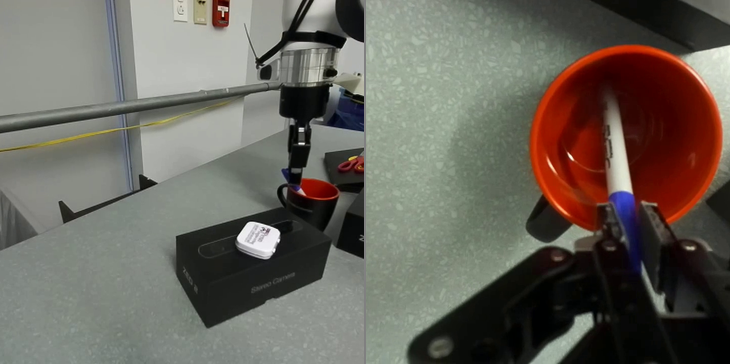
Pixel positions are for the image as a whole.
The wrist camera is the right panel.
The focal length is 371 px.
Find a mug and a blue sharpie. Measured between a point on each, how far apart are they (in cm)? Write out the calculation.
Mug: at (679, 136), depth ≈ 19.9 cm
Blue sharpie: at (617, 151), depth ≈ 18.7 cm
Gap across the image ≈ 3.6 cm
Depth gap = 19.9 - 18.7 = 1.2 cm
Total distance = √(gap across the image² + depth gap²) = √(3.6² + 1.2²) = 3.8 cm
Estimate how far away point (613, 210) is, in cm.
15.9
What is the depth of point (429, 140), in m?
0.260
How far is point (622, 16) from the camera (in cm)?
22.8
